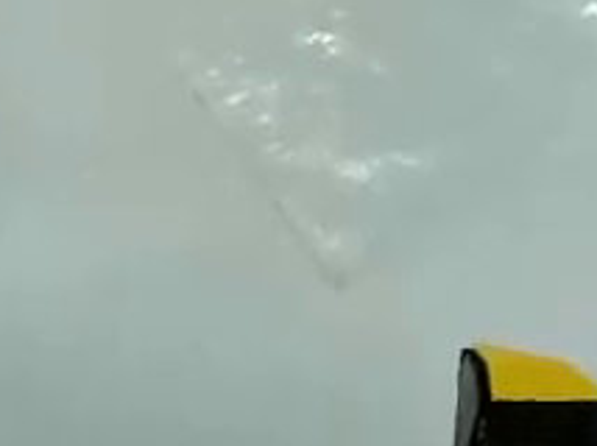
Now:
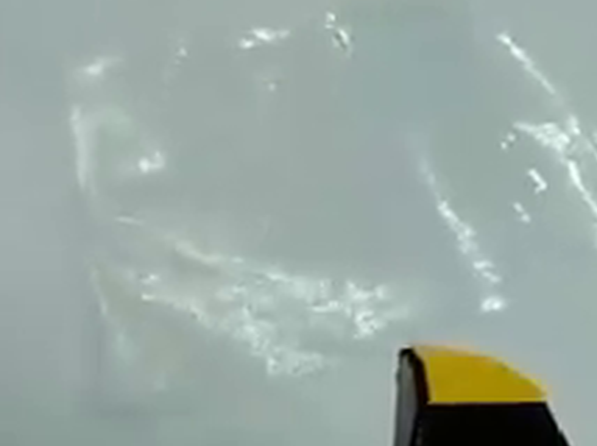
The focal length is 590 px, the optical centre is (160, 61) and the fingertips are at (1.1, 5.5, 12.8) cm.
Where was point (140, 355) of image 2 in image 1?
[340, 237]
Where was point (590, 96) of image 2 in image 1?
out of view
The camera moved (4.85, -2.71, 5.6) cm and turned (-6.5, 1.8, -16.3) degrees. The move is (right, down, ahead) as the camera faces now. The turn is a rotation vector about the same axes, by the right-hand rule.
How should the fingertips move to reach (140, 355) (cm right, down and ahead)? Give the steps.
Match in image 1: (340, 237)
Lens distortion: large, but it has little effect on this depth
With the camera's turn undone = (340, 237) rotated by (6.5, -1.8, 16.3) degrees = (270, 205)
Parallax in y = 205 − 355 = -150 px
Pixels from centre = 205 − 61 = 144 px
Depth = (focal length × move down − pixels from centre × move ahead) ÷ parallax = (590 × (-2.71) − 144 × 5.6) ÷ (-150) = (-1598.9 − 806.4) ÷ (-150) = -2405.3 ÷ (-150) = 16.0 cm
Right of the camera ≈ -0.6 cm
Down from the camera ≈ 8.7 cm
From the fingertips = (right, down, depth) − fingertips = (-0.6, 8.7, 16.0) − (1.1, 5.5, 12.8) = (-1.7, 3.2, 3.2) cm
Between the fingers? no
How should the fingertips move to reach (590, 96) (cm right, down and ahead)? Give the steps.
Match in image 1: out of view, so can't triangulate
Depth ≈ 22.9 cm
Right of the camera ≈ 20.7 cm
Down from the camera ≈ 1.7 cm
From the fingertips = (right, down, depth) − fingertips = (20.7, 1.7, 22.9) − (1.1, 5.5, 12.8) = (19.6, -3.8, 10.1) cm
Between the fingers? no
